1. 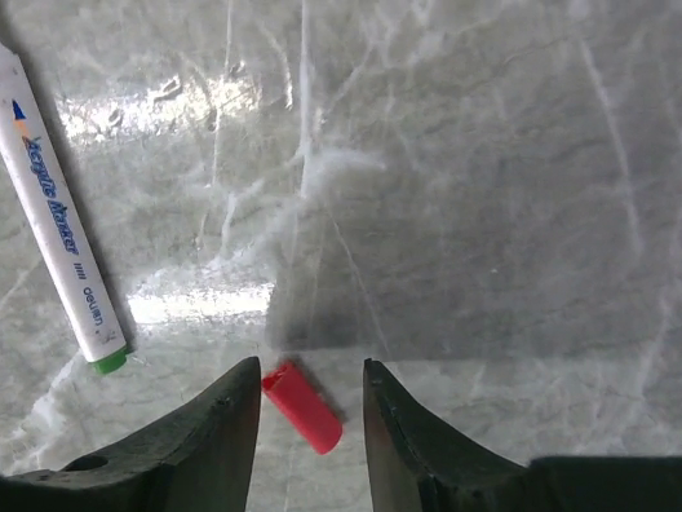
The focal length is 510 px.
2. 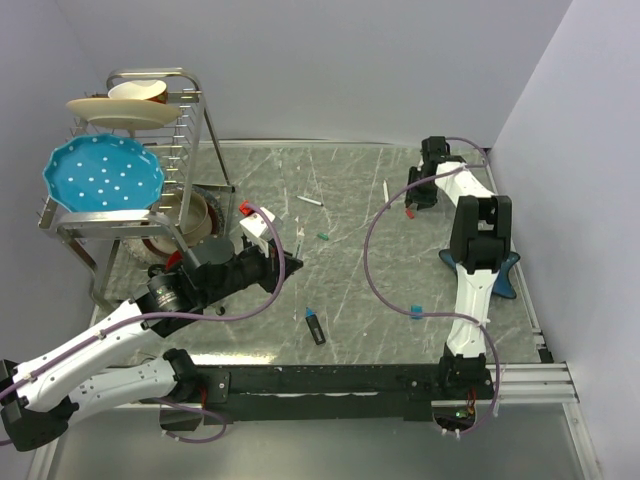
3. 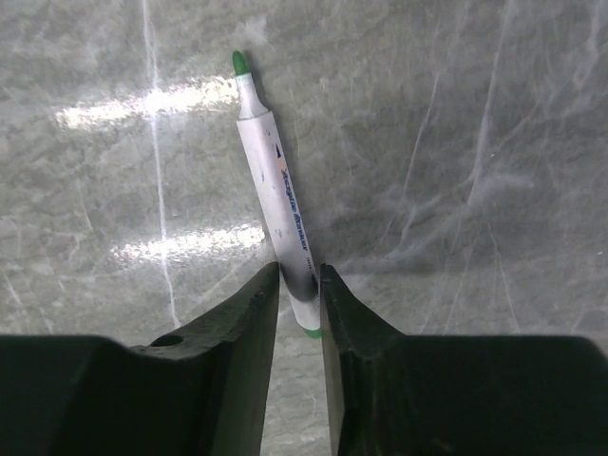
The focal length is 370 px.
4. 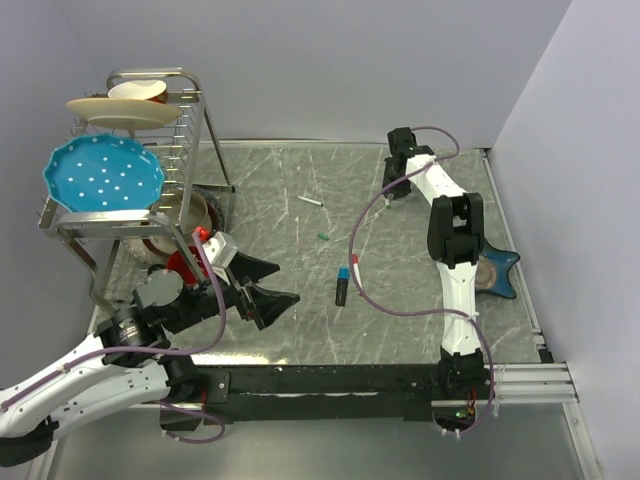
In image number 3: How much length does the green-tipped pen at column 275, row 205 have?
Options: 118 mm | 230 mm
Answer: 118 mm
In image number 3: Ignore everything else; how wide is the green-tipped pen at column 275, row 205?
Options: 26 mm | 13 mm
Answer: 13 mm
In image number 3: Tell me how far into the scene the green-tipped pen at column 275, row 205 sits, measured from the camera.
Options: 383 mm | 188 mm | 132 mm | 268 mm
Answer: 132 mm
